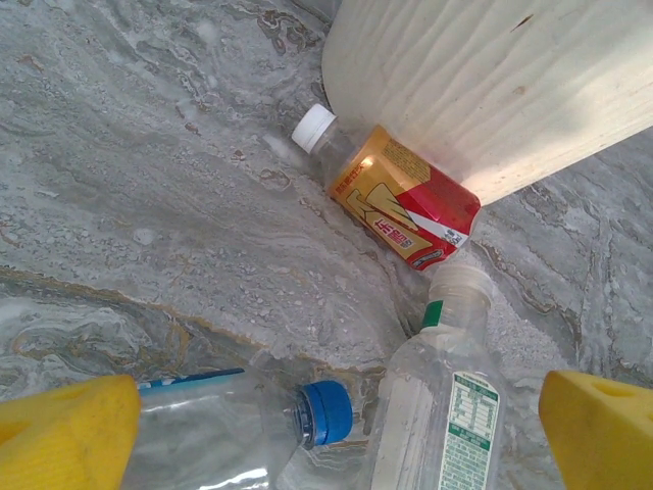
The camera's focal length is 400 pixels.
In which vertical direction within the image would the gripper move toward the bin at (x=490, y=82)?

up

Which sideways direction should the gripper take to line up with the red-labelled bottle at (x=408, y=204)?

right

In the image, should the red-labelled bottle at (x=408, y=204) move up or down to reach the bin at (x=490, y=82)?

up

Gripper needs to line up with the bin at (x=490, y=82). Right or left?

right

